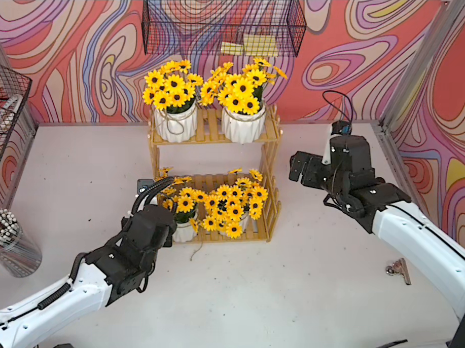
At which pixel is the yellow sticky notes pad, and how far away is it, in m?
(266, 45), 0.847 m
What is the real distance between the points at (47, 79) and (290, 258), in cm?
86.7
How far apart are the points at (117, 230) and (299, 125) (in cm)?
82.0
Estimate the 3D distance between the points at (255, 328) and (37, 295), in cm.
51.7
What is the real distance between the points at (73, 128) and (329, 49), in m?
0.852
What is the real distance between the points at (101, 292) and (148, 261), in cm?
11.6
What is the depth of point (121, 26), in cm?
101.1
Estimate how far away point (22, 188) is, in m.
1.085
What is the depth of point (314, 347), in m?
0.809
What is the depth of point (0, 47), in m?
1.023
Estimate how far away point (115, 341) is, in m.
0.855
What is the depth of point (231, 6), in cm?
98.4
